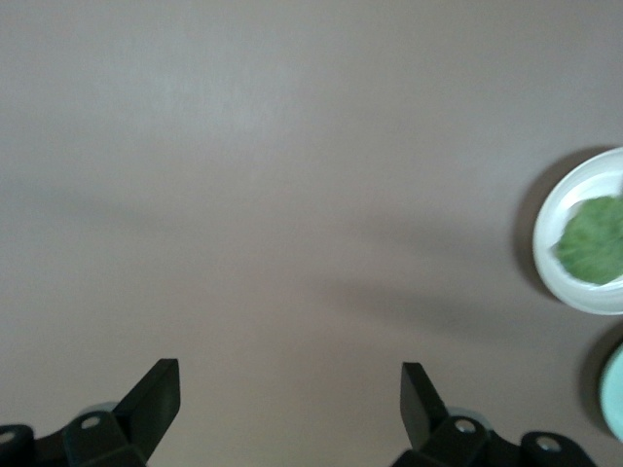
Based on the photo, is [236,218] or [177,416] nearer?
[236,218]

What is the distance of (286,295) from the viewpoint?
49.2 cm

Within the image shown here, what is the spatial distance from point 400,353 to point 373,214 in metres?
0.192

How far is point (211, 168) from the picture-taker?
462 mm

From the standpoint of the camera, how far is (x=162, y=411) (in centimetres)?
13.4

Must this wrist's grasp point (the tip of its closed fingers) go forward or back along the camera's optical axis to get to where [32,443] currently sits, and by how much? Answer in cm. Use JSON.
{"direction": "back", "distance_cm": 6.4}

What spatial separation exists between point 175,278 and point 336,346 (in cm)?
23.1

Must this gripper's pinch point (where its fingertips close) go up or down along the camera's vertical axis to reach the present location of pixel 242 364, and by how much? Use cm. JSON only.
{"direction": "down", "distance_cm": 11.1}

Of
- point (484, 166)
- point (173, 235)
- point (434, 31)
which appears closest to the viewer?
point (434, 31)

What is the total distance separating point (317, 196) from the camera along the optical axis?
1.519 feet

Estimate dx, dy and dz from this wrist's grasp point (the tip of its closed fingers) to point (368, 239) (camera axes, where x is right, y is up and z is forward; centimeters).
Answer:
(7.7, 6.0, 30.8)

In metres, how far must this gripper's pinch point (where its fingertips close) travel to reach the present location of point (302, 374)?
0.372

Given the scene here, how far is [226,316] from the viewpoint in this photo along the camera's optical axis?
50.2 centimetres

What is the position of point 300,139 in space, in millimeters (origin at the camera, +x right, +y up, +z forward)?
(-17, 117, 450)

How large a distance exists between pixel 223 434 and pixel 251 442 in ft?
0.139

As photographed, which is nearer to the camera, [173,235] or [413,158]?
[413,158]

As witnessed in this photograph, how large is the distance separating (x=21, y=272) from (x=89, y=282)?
92mm

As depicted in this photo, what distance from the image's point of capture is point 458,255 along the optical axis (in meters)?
0.471

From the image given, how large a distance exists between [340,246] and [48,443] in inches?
15.34

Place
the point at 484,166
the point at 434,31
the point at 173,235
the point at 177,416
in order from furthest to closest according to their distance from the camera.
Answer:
the point at 177,416 → the point at 173,235 → the point at 484,166 → the point at 434,31

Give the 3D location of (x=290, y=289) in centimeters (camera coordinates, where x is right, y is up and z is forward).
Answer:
(-3.1, -6.7, 49.0)

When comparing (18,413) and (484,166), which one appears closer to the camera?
(484,166)

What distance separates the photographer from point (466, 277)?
18.77 inches

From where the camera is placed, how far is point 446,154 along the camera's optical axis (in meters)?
0.446

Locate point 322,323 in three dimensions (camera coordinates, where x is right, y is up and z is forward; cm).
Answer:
(1.1, -11.3, 49.8)

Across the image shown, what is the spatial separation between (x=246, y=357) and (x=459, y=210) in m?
0.338

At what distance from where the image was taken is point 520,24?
0.413 m
